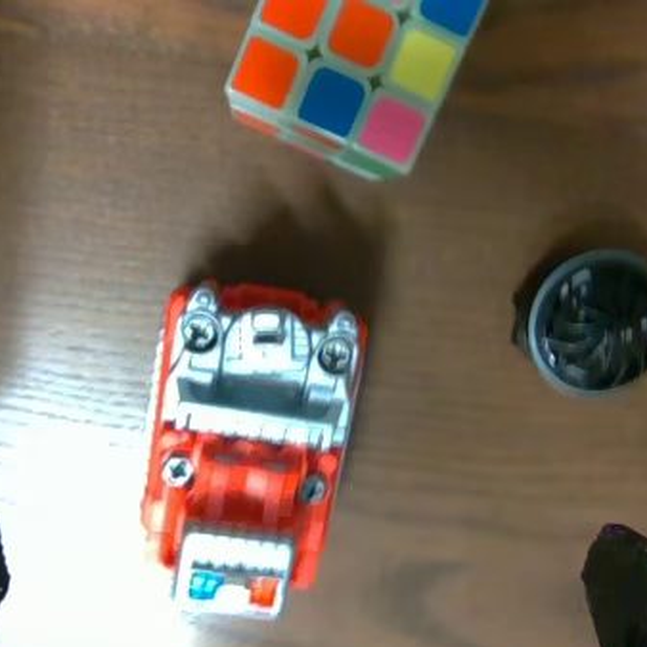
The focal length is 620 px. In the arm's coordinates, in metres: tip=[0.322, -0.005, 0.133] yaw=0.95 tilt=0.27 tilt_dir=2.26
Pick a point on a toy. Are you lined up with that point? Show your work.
Toy: pixel (261, 353)
Where the gripper would land: (268, 416)
Offset right in the picture ≈ -0.001 m
Offset up in the picture ≈ 0.017 m
Picture right, in the arm's axes = (cos(yaw), sin(yaw)) = (cos(0.95), sin(0.95)) = (0.582, 0.813)
Picture up, in the arm's axes = (-sin(yaw), cos(yaw)) = (-0.813, 0.582)
Move = offset right × picture right + offset up × picture up = -0.001 × (0.582, 0.813) + 0.017 × (-0.813, 0.582) = (-0.014, 0.009) m
Target = tip + move = (0.322, -0.005) + (-0.014, 0.009) = (0.308, 0.004) m
Distance to move = √((-0.014)² + 0.009²) = 0.017 m
Lined up (within 0.02 m)? 0.017 < 0.02, so yes
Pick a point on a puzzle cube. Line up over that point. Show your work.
Puzzle cube: pixel (345, 64)
Where the gripper would land: (268, 416)
Offset right in the picture ≈ 0.021 m
Offset up in the picture ≈ 0.095 m
Picture right, in the arm's axes = (cos(yaw), sin(yaw)) = (cos(0.95), sin(0.95)) = (0.582, 0.813)
Picture up, in the arm's axes = (-sin(yaw), cos(yaw)) = (-0.813, 0.582)
Move = offset right × picture right + offset up × picture up = 0.021 × (0.582, 0.813) + 0.095 × (-0.813, 0.582) = (-0.065, 0.072) m
Target = tip + move = (0.322, -0.005) + (-0.065, 0.072) = (0.257, 0.067) m
Distance to move = √((-0.065)² + 0.072²) = 0.097 m
Lined up before moving (within 0.02 m)? 0.097 ≥ 0.02, so no
